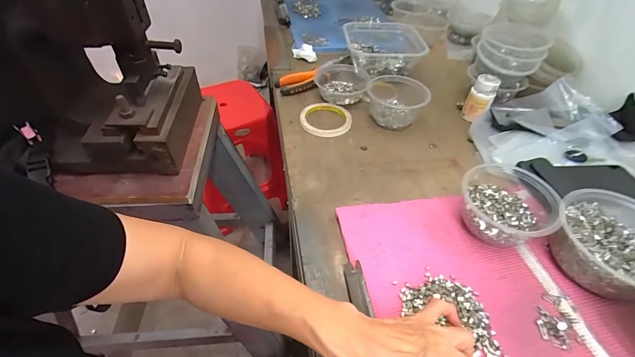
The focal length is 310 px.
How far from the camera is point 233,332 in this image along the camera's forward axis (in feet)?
2.636

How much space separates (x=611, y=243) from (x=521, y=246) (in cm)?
9.8

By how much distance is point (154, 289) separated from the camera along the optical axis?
0.309m

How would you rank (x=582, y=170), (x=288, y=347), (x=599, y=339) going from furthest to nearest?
(x=288, y=347)
(x=582, y=170)
(x=599, y=339)

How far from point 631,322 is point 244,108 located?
1.035m

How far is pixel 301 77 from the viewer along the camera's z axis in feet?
2.172

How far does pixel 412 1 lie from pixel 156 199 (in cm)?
92.9

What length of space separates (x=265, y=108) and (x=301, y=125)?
1.742 feet

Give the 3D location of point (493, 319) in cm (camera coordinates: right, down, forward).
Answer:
(19.3, 15.5, 34.0)

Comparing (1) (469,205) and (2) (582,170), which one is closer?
(1) (469,205)

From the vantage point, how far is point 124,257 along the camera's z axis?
262 millimetres

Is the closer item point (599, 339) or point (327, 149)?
point (599, 339)

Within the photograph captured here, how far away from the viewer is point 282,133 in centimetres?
57.4

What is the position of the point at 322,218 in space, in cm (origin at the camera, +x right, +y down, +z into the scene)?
(0.7, 5.7, 44.2)

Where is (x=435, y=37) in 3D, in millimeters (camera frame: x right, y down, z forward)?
(322, -386, 846)

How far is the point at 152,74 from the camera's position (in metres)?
0.506

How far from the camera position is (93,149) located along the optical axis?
19.02 inches

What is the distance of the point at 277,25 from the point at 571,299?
2.917ft

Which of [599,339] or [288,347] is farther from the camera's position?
[288,347]

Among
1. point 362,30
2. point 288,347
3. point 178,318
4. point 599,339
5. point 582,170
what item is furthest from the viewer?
point 178,318

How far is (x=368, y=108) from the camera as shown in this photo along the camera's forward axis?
0.646 m

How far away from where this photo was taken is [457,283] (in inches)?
14.32

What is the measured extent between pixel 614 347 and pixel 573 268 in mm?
83
